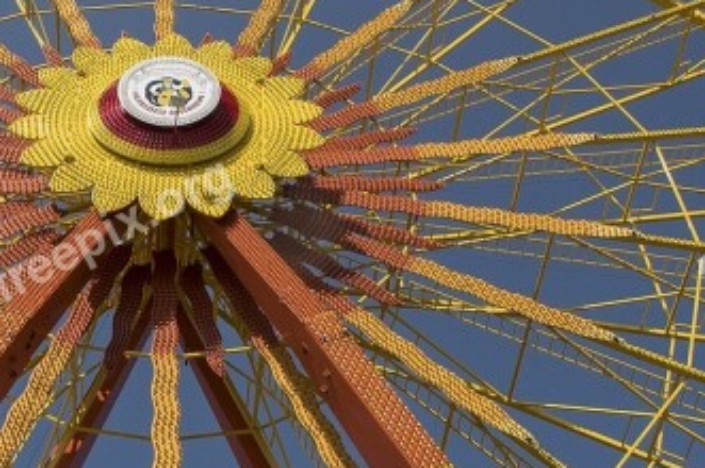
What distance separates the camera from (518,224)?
18985mm

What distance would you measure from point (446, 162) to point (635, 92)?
5.12 metres

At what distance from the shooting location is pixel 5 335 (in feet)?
53.6

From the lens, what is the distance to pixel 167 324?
1759 centimetres

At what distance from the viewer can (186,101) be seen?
62.8ft

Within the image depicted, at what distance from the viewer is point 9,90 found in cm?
2065

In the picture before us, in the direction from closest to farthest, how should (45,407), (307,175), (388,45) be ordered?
1. (45,407)
2. (307,175)
3. (388,45)

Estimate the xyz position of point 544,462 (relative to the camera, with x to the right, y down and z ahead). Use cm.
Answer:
(217, 263, 1629)

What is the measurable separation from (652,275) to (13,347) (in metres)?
9.10

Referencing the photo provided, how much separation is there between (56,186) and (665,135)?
27.8 ft

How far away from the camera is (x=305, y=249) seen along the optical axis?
19028 mm

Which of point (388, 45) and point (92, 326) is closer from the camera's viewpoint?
point (92, 326)

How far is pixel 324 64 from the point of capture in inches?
862

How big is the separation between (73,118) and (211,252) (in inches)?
111

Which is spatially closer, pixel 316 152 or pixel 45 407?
pixel 45 407

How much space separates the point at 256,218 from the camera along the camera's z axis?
62.8 ft

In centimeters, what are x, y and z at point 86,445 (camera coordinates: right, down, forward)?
(-362, 290, 1865)

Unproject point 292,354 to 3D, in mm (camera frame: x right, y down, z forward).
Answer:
(-757, 1529, 17679)

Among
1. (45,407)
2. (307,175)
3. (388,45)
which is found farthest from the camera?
(388,45)

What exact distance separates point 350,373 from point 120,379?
12.9 feet

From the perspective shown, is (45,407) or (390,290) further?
(390,290)

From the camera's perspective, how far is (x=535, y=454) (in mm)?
16272

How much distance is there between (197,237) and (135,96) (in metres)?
2.24
